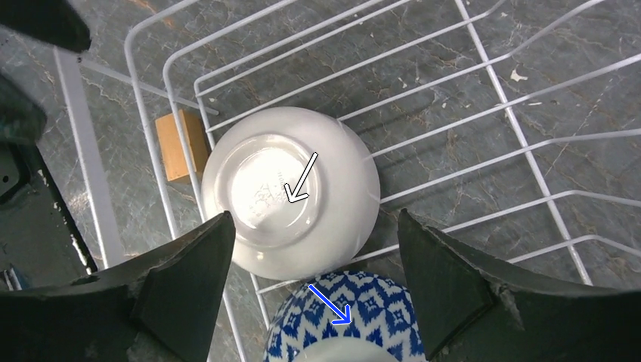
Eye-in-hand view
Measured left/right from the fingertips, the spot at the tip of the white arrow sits 12 millimetres to the left.
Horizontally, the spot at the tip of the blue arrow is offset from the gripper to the right.
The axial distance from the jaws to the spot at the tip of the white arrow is 15 millimetres.
